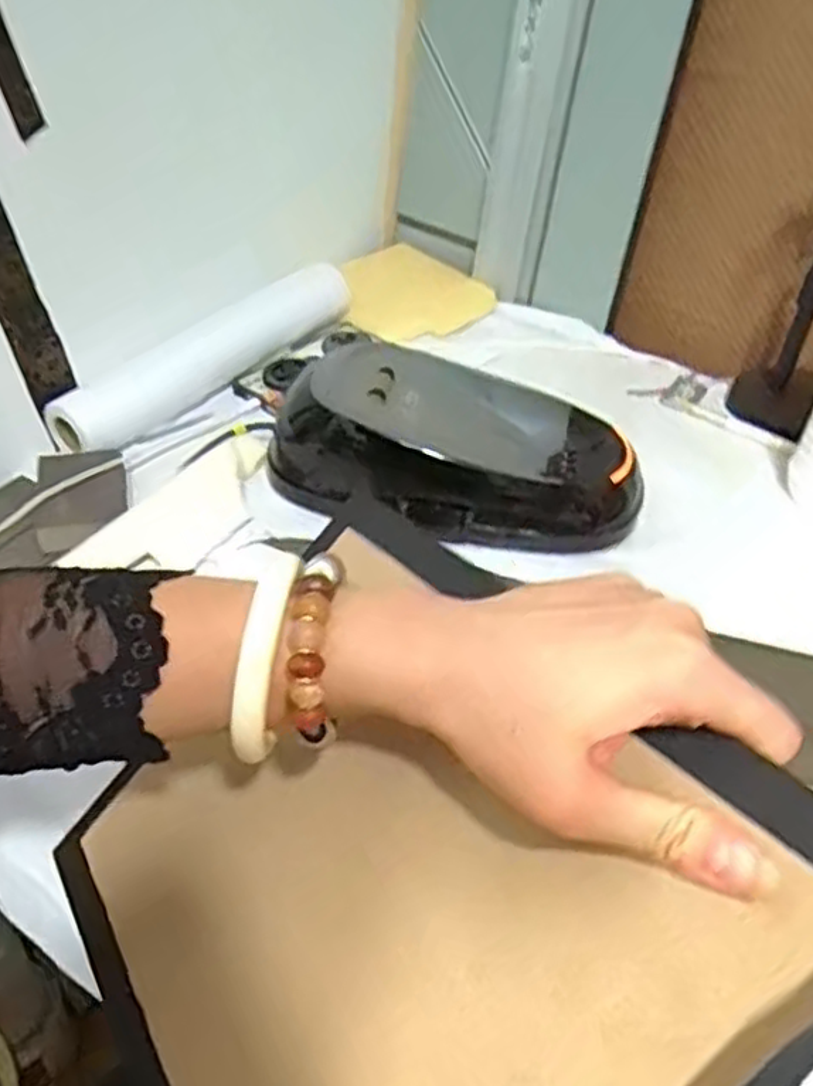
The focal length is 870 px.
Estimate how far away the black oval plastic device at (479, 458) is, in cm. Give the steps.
Endpoints: (278, 409), (641, 498)
Real size ≈ 30.5 cm
Size in pixels = √((641 − 278)² + (498 − 409)²) = 374 px
Distance from the camera = focal length × real size ÷ size in pixels = 870 × 30.5 ÷ 374 = 70.9 cm
